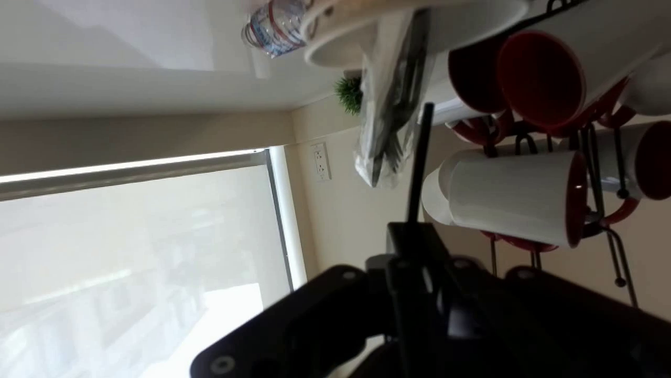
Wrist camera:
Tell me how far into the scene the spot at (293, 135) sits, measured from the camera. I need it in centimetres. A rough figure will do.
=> 112 centimetres.
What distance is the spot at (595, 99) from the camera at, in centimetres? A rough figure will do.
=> 31 centimetres.
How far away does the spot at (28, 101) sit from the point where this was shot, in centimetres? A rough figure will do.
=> 62 centimetres.
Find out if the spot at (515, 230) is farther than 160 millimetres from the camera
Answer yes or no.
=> Yes.
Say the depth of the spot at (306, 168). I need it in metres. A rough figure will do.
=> 1.12 metres.
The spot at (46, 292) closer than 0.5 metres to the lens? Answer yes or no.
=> No.
